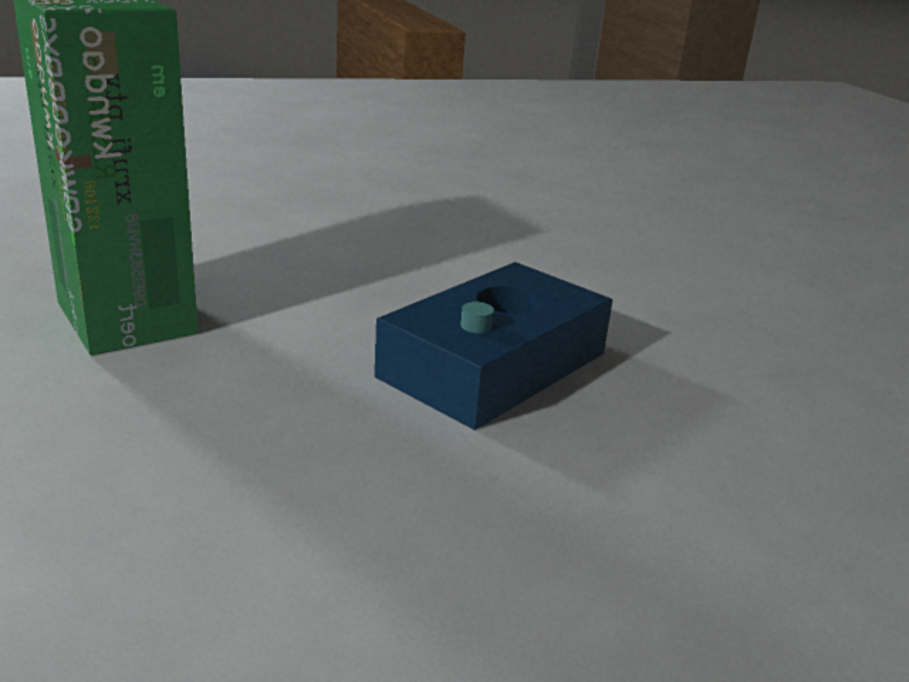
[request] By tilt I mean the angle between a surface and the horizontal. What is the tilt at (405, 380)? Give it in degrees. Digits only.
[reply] 90
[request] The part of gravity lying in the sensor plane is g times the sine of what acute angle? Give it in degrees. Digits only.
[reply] 63
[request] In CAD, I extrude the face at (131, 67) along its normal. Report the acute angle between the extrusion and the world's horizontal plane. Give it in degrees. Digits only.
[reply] 0
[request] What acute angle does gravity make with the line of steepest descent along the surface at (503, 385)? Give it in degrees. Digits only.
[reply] 0
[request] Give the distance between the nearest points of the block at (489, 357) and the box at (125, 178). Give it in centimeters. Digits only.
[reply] 9
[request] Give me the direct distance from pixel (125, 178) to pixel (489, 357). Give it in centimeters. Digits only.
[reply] 16
